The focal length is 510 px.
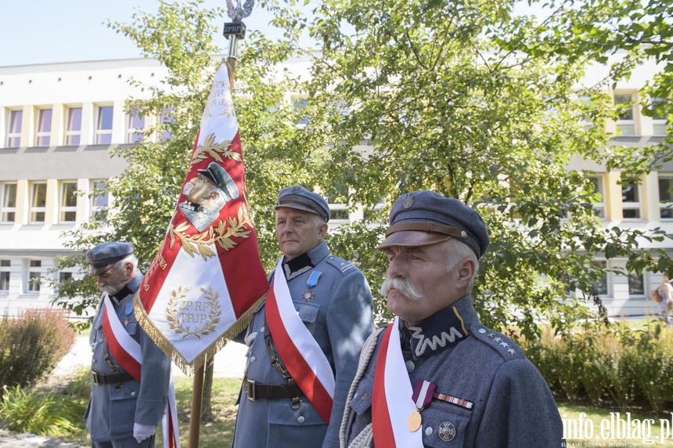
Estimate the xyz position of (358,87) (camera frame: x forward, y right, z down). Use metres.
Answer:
(5.00, 0.22, -1.33)

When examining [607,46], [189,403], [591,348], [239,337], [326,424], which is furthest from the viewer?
[189,403]

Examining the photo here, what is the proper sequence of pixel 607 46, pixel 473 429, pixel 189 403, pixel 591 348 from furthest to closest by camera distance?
pixel 189 403 > pixel 591 348 > pixel 607 46 > pixel 473 429

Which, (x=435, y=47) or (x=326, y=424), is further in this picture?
(x=435, y=47)

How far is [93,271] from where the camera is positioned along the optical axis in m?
3.88

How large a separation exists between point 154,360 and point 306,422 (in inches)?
54.4

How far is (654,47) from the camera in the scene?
12.9 feet

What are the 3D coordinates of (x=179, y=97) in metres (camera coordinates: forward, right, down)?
(7.34, -2.24, -1.81)

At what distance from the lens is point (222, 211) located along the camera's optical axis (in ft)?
11.5

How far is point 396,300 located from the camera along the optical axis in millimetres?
1676

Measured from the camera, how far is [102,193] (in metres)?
6.99

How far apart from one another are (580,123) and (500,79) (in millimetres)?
2008

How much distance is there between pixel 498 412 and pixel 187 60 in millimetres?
6529

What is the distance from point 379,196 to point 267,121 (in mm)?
2363

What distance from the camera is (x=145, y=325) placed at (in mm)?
3220

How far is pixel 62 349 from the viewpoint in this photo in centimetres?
875

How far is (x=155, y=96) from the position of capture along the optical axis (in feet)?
26.0

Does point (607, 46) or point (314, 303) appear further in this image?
point (607, 46)

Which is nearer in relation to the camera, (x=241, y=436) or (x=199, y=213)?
(x=241, y=436)

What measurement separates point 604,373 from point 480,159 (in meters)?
3.90

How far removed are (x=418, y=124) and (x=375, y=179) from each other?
76cm

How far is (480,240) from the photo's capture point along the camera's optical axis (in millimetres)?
1756

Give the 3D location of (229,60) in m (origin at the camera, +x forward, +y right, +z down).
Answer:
(3.76, -0.78, -1.20)
